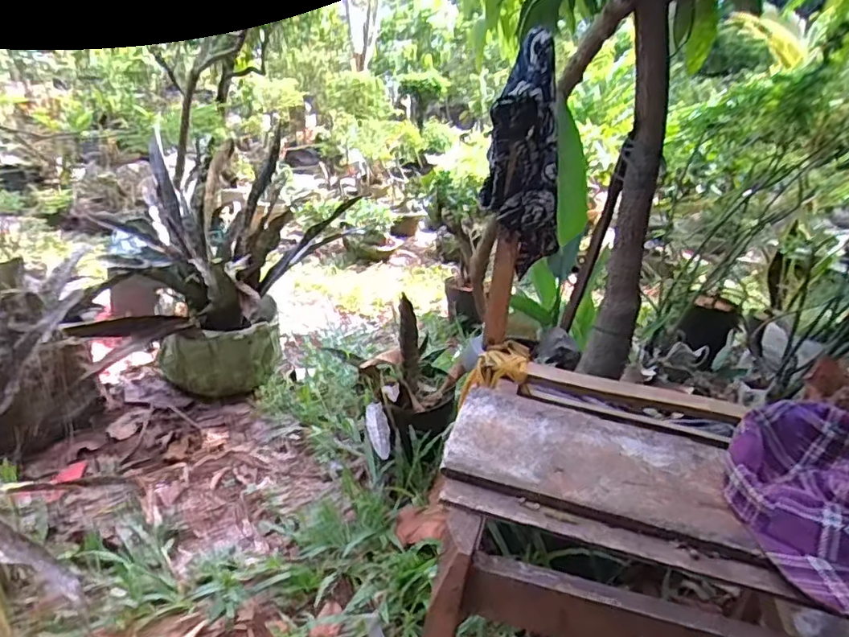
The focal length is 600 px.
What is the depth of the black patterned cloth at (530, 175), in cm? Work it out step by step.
Opposite edges: (522, 42), (522, 278)
True size ≈ 29.1 cm
Size in the image = 278 - 42 = 236 px
Depth = focal length × true size / size in the image = 600 × 29.1 / 236 = 74.0 cm
